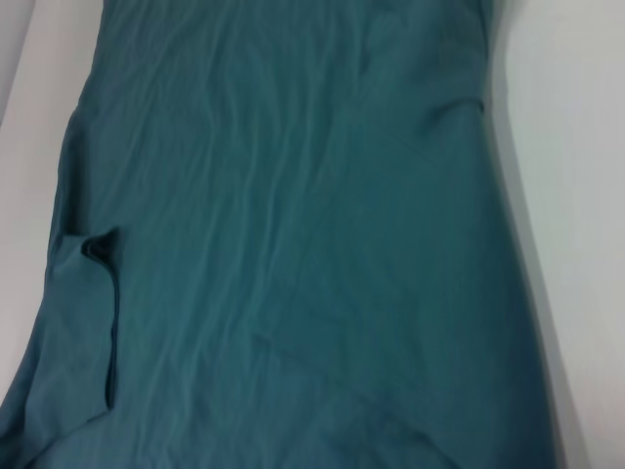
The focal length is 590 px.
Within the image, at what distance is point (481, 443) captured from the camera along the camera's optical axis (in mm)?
220

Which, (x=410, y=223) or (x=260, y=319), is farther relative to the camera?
(x=260, y=319)

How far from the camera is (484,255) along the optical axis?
24.3 centimetres

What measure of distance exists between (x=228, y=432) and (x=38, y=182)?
537 mm

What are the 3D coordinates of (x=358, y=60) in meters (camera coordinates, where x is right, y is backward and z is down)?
(0.023, -0.345, -0.103)

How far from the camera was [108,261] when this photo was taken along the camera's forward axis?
505mm

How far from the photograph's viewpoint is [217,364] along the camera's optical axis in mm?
351

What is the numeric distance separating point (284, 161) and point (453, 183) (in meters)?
0.135

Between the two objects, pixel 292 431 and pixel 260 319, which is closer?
pixel 292 431

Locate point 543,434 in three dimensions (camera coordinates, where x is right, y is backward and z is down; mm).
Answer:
(80, -213, 70)

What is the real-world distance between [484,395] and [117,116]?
497mm

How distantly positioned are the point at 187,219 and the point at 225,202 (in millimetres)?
45

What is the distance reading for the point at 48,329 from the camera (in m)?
0.530

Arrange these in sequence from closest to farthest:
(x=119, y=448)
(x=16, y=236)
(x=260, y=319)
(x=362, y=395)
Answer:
(x=362, y=395) → (x=260, y=319) → (x=119, y=448) → (x=16, y=236)

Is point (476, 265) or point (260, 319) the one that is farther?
point (260, 319)

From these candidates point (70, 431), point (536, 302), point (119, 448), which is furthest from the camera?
point (70, 431)

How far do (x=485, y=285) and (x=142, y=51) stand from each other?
49.9cm

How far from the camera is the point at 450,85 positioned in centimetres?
27.9

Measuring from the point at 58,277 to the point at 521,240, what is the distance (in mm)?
432

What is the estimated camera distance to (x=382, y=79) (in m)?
0.317

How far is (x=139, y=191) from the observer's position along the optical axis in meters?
0.509

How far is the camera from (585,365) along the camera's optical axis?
211 mm

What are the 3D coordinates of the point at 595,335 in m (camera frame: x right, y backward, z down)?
(0.098, -0.212, 0.035)
